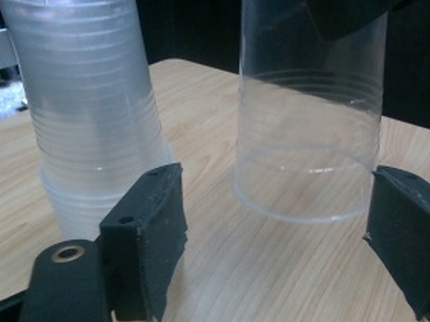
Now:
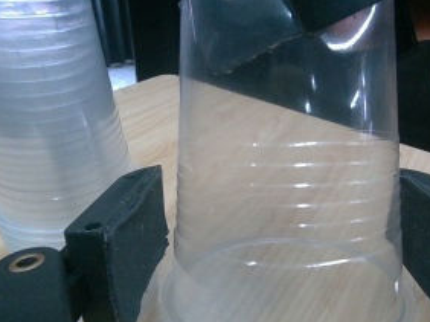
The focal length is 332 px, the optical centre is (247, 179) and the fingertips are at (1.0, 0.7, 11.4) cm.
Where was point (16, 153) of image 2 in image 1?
[68, 127]
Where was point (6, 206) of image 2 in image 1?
[56, 175]
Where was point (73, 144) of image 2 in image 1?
[116, 119]
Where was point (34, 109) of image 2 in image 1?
[85, 87]
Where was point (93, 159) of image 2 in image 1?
[133, 134]
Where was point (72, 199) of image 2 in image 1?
[113, 169]
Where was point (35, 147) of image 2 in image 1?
[84, 122]
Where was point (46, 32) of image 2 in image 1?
[99, 18]
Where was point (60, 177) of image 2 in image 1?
[103, 150]
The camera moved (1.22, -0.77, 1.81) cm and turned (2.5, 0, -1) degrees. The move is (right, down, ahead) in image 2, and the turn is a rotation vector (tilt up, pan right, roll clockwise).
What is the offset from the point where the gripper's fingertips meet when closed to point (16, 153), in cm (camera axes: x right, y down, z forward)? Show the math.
Match in image 1: (68, 127)
Lens distortion: small
Without the rotation = (68, 127) rotated by (-2.5, 0, 1) degrees = (70, 139)
Parallax in x = 70 - 16 = 54 px
Pixels from centre = 70 - 247 = -177 px
Depth = (focal length · move right - pixels from centre · move ahead) / parallax = (332 · 1.22 - (-177) · 1.81) / 54 = (405.04 - (-320.37)) / 54 = 725.41 / 54 = 13.4 cm
Right of the camera = (x - centre x) · depth / focal length = (16 - 247) · 13.4 / 332 = -9.3 cm
Down from the camera = (y - centre y) · depth / focal length = (153 - 179) · 13.4 / 332 = -1.0 cm
From the fingertips = (right, down, depth) - fingertips = (-9.3, -1.0, 13.4) - (1.0, 0.7, 11.4) = (-10.3, -1.7, 2.0) cm
Between the fingers? no
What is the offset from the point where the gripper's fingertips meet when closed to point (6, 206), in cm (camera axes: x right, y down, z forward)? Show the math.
Match in image 1: (56, 175)
Lens distortion: small
Without the rotation = (56, 175) rotated by (-2.5, 0, 1) degrees = (56, 186)
Parallax in x = 56 - 6 = 50 px
Pixels from centre = 56 - 247 = -191 px
Depth = (focal length · move right - pixels from centre · move ahead) / parallax = (332 · 1.22 - (-191) · 1.81) / 50 = (405.04 - (-345.71)) / 50 = 750.75 / 50 = 15.0 cm
Right of the camera = (x - centre x) · depth / focal length = (6 - 247) · 15.0 / 332 = -10.9 cm
Down from the camera = (y - centre y) · depth / focal length = (206 - 179) · 15.0 / 332 = 1.2 cm
From the fingertips = (right, down, depth) - fingertips = (-10.9, 1.2, 15.0) - (1.0, 0.7, 11.4) = (-11.9, 0.5, 3.6) cm
Between the fingers? no
